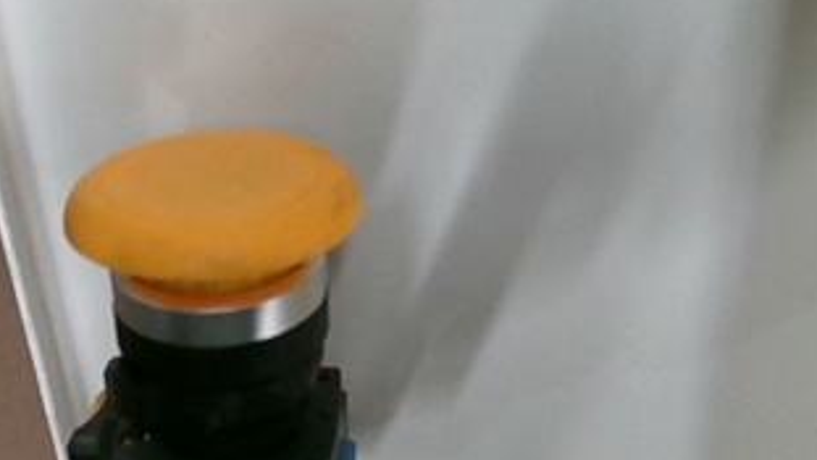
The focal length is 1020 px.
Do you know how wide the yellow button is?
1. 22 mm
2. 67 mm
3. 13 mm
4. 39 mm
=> 4
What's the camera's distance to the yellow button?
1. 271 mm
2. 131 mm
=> 2
